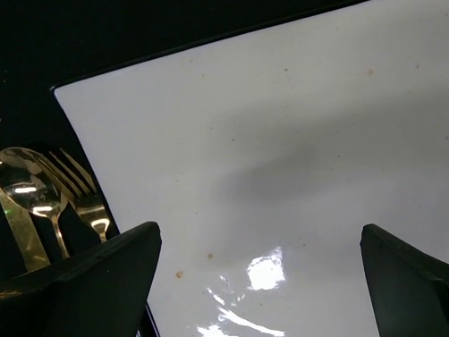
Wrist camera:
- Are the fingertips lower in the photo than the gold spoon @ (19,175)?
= yes
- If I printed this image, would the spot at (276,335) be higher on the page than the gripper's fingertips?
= no
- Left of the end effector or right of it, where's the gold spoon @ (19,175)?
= left
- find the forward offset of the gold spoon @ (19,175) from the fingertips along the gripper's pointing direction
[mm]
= 47
